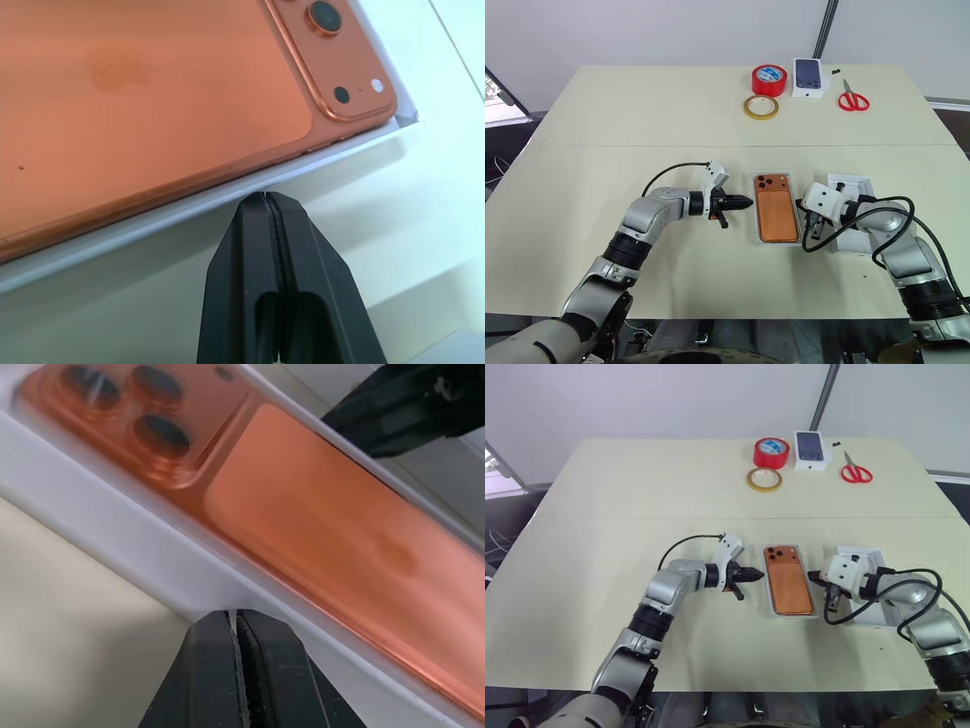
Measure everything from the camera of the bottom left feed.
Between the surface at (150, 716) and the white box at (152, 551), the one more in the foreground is the surface at (150, 716).
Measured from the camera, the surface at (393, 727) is 0.109 m away.
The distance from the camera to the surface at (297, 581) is 0.103 m.
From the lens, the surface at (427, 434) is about 0.179 m away.
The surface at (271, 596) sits 0.099 m from the camera.
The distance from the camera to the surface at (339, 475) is 0.147 m.
